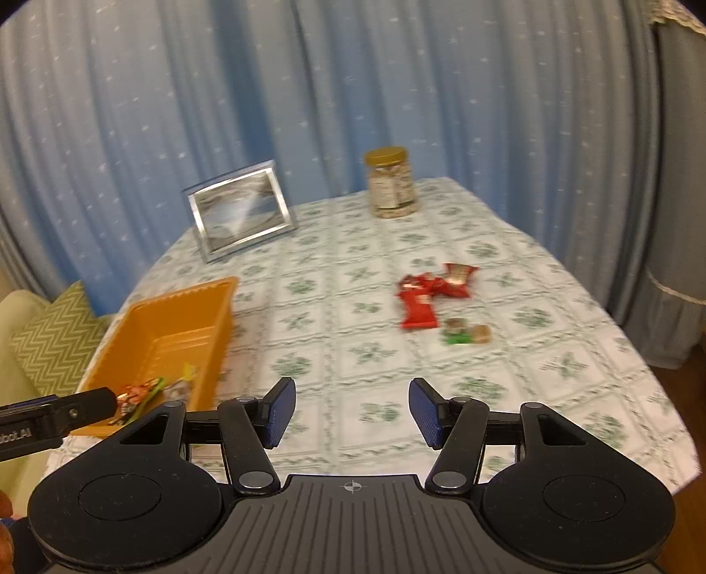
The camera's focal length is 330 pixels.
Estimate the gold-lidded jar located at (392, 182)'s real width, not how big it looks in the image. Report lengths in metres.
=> 0.096 m
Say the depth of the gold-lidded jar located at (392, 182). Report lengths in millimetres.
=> 642 mm
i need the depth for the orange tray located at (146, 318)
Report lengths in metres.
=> 0.476 m
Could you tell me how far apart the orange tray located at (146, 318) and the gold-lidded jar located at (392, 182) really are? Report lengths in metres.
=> 0.533 m
